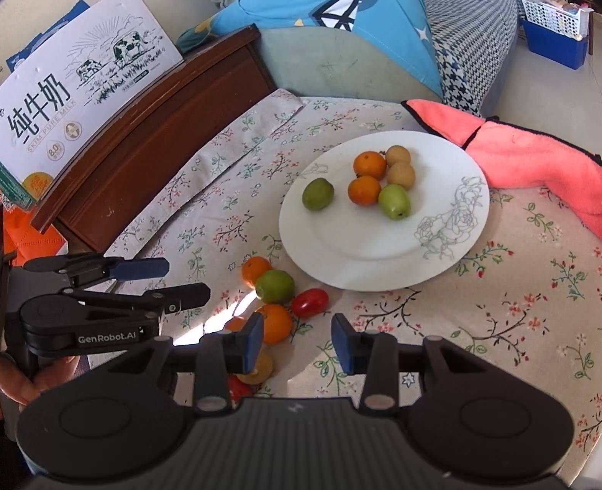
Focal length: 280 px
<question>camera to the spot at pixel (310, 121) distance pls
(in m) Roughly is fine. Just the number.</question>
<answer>0.44</answer>
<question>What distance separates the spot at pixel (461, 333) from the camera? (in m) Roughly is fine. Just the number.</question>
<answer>0.17</answer>
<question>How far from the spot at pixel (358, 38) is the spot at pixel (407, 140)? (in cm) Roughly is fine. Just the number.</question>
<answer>18</answer>
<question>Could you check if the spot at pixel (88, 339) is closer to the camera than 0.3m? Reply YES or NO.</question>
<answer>YES</answer>
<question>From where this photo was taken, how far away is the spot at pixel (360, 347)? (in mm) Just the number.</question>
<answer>96</answer>
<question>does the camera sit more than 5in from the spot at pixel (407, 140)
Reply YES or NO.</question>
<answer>YES</answer>
